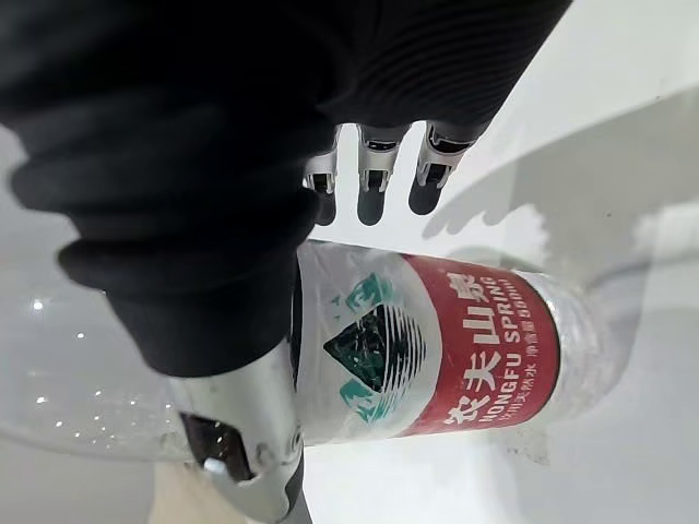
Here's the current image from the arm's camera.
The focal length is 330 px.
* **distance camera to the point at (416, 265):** 10.9 centimetres
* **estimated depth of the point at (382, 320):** 9.1 centimetres
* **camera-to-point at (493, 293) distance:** 11.9 centimetres
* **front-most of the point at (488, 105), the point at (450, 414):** The point at (488, 105)
